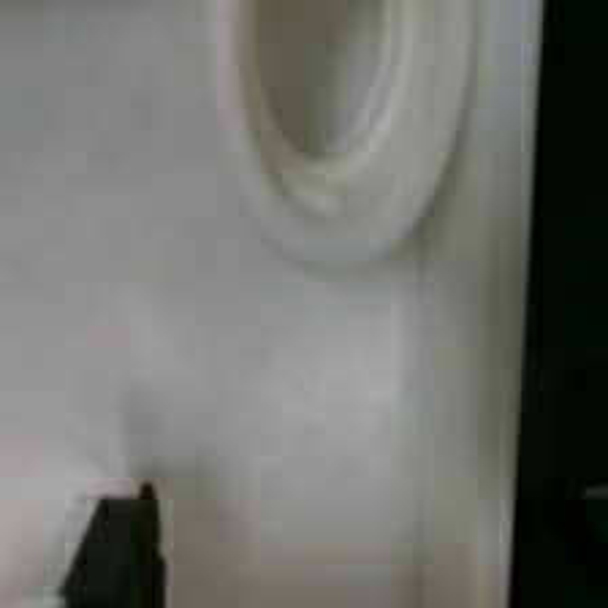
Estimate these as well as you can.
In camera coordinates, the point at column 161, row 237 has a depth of 8.2 cm.
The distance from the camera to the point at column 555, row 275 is 8.2 cm.
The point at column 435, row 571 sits 10.2 cm from the camera.
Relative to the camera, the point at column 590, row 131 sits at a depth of 7.8 cm.
